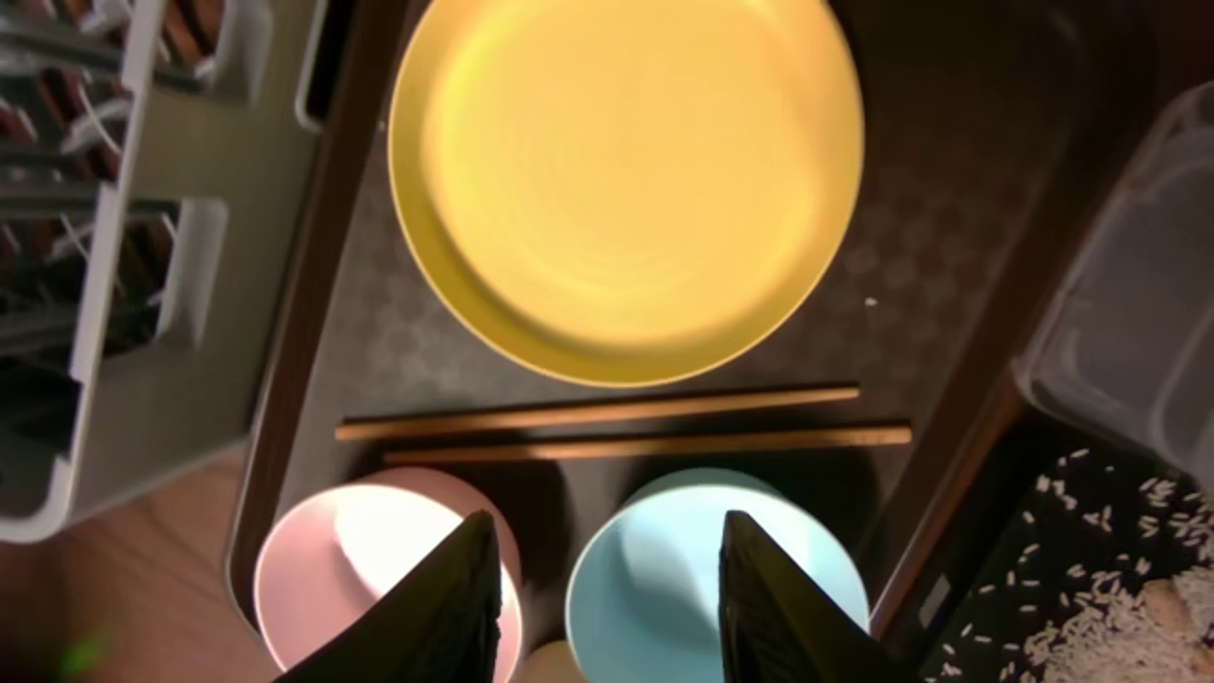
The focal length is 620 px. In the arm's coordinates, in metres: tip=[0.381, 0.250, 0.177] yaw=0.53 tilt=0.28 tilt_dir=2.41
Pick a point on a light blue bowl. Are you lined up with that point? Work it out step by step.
Light blue bowl: pixel (642, 627)
Going straight down, the gripper lands at: (639, 353)
Gap right in the image: about 0.004 m
Gap up in the image: about -0.134 m
Image right, in the arm's axes = (cos(yaw), sin(yaw)) = (cos(0.53), sin(0.53)) = (0.863, 0.506)
Image up, in the arm's axes = (-sin(yaw), cos(yaw)) = (-0.506, 0.863)
Move = gap right * image right + gap up * image up = 0.004 * (0.863, 0.506) + (-0.134) * (-0.506, 0.863) = (0.071, -0.114) m
Target = tip + move = (0.381, 0.250) + (0.071, -0.114) = (0.452, 0.136) m
Length of the move = sqrt(0.071^2 + (-0.114)^2) = 0.134 m
Lined up (within 0.02 m)? 0.134 >= 0.02, so no
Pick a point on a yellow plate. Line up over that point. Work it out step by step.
Yellow plate: pixel (626, 133)
Going straight down, the gripper lands at: (639, 353)
Gap right in the image: about -0.006 m
Gap up in the image: about 0.093 m
Image right, in the arm's axes = (cos(yaw), sin(yaw)) = (cos(0.53), sin(0.53)) = (0.863, 0.506)
Image up, in the arm's axes = (-sin(yaw), cos(yaw)) = (-0.506, 0.863)
Move = gap right * image right + gap up * image up = -0.006 * (0.863, 0.506) + 0.093 * (-0.506, 0.863) = (-0.052, 0.077) m
Target = tip + move = (0.381, 0.250) + (-0.052, 0.077) = (0.329, 0.327) m
Length of the move = sqrt((-0.052)^2 + 0.077^2) = 0.093 m
Lined up before moving (within 0.02 m)? 0.093 >= 0.02, so no
